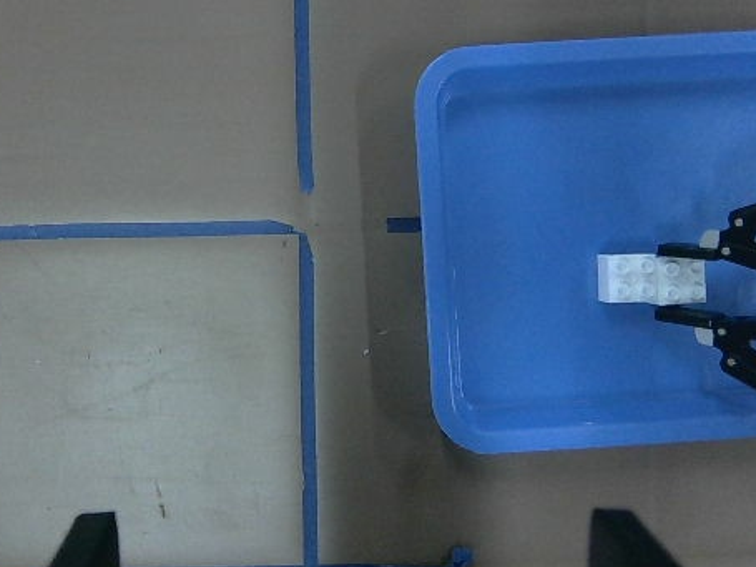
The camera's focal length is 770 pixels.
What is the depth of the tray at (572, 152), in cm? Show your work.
True size ≈ 26.5 cm
Edge pixels: (618, 38), (640, 443)
Size in the image = √((640 - 618)² + (443 - 38)²) = 406 px
Distance from the camera = focal length × true size / size in the image = 770 × 26.5 / 406 = 50.3 cm
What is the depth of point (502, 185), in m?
0.533
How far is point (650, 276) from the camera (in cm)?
51.4
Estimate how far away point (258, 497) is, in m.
0.533
